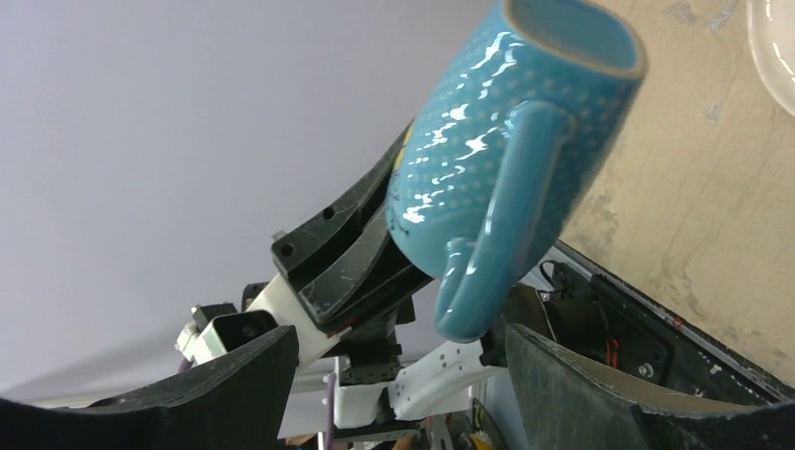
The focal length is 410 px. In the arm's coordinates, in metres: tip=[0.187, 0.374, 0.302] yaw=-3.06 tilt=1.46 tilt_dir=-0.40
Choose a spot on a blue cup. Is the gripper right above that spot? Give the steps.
Blue cup: pixel (520, 119)
Spot straight below the gripper: right of the picture
Gap right in the picture ≈ 0.017 m (as if seen from straight overhead; perspective puts the point's pixel left of the landing spot)
Gap up in the picture ≈ 0.073 m
Picture right, in the arm's axes = (cos(yaw), sin(yaw)) = (cos(-3.06), sin(-3.06)) = (-0.997, -0.082)
Picture up, in the arm's axes = (-sin(yaw), cos(yaw)) = (0.082, -0.997)
Move = gap right * picture right + gap up * picture up = 0.017 * (-0.997, -0.082) + 0.073 * (0.082, -0.997) = (-0.011, -0.074) m
Target = tip + move = (0.187, 0.374) + (-0.011, -0.074) = (0.176, 0.300) m
Distance to move = sqrt((-0.011)^2 + (-0.074)^2) = 0.075 m
Lined up (within 0.02 m)? 0.075 >= 0.02, so no
